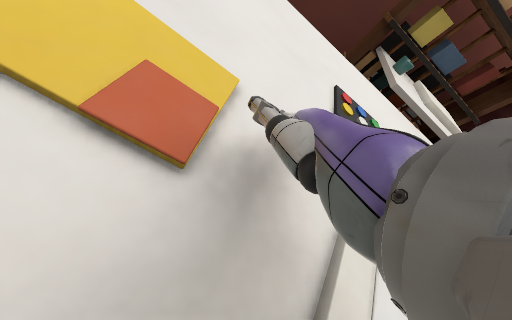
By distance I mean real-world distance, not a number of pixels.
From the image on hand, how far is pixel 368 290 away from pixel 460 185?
0.825 ft

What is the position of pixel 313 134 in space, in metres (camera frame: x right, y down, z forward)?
(0.029, -0.013, 0.095)

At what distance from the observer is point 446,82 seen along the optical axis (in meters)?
1.563

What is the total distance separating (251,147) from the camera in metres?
0.247

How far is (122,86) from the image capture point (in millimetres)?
171

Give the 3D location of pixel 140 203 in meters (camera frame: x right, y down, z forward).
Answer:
(-0.093, 0.035, 0.152)

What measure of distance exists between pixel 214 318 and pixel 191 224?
0.072 m

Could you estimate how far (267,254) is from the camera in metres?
0.191

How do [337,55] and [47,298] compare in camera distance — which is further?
[337,55]

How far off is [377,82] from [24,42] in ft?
7.233

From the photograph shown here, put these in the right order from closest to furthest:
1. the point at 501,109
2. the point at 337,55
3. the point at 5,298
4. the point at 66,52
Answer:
the point at 5,298 < the point at 66,52 < the point at 337,55 < the point at 501,109

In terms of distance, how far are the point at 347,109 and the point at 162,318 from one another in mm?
484

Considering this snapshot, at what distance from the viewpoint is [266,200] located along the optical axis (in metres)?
0.221

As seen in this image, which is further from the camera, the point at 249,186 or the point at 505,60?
the point at 505,60

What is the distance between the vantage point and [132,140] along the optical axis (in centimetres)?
16.5

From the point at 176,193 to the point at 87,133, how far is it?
0.086m

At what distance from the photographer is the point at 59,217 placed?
124 millimetres

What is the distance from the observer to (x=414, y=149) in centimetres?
6.1

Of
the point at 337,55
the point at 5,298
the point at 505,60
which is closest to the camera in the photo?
the point at 5,298

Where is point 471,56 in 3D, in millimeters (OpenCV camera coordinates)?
(2333, -1120, 2038)

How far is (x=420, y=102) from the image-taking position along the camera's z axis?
53.49 inches

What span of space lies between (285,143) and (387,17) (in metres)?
2.000

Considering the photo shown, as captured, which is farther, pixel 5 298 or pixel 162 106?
pixel 162 106
